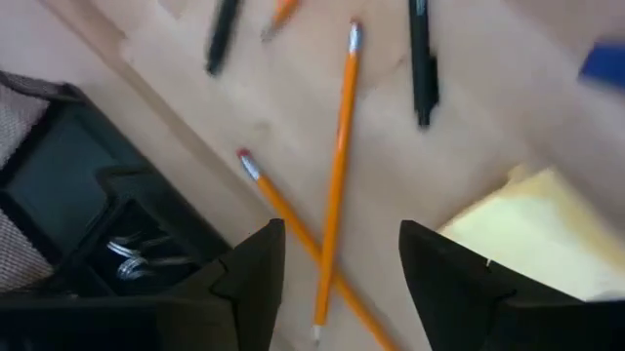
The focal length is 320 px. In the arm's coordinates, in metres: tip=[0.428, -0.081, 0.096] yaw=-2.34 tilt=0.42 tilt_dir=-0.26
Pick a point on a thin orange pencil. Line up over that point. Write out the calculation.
Thin orange pencil: pixel (335, 199)
Spot straight below the gripper: (363, 210)
Offset right in the image ≈ -0.018 m
Offset up in the image ≈ 0.007 m
Image right, in the arm's axes = (cos(yaw), sin(yaw)) = (cos(-2.34), sin(-2.34)) = (-0.696, -0.718)
Image up, in the arm's axes = (-sin(yaw), cos(yaw)) = (0.718, -0.696)
Move = offset right * image right + offset up * image up = -0.018 * (-0.696, -0.718) + 0.007 * (0.718, -0.696) = (0.018, 0.008) m
New position = tip + move = (0.428, -0.081) + (0.018, 0.008) = (0.446, -0.073) m
Length of the move = sqrt(0.018^2 + 0.008^2) = 0.01970 m
Lined up before the move (within 0.02 m)? 0.01970 < 0.02, so yes
